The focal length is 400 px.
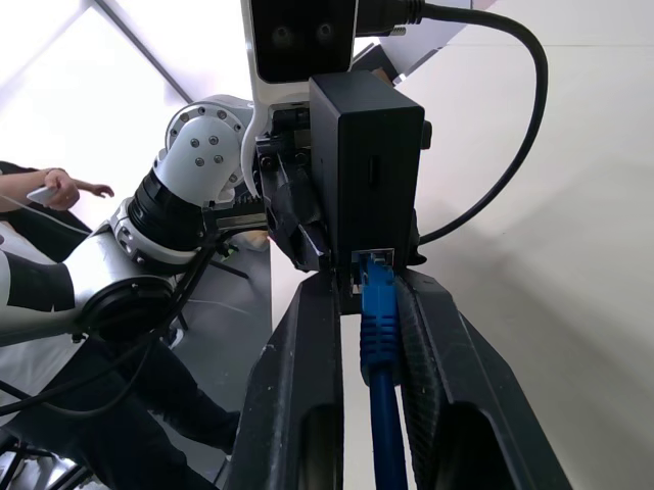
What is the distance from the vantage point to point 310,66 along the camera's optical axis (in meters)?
0.149

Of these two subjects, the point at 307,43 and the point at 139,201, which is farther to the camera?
the point at 139,201

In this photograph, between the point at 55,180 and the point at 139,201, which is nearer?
the point at 139,201

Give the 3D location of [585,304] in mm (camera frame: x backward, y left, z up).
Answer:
(-205, -134, -31)

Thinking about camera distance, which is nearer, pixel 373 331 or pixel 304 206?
pixel 373 331

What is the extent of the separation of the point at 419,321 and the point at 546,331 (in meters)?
0.172

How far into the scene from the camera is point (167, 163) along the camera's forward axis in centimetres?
25.0

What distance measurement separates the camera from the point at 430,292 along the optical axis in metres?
0.080

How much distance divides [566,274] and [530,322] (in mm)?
35

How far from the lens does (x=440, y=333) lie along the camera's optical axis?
0.068 m

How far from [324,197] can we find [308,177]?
1.6 cm

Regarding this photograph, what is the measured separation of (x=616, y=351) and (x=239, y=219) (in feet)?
0.622

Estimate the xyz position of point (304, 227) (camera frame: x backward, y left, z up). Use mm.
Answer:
(-112, 5, 5)

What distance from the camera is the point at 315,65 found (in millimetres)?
149

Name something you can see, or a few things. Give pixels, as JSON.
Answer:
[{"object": "blue Ethernet cable", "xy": [380, 336]}]

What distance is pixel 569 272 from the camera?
22.4cm

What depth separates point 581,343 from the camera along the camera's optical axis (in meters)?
0.193

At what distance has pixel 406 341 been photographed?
74 mm
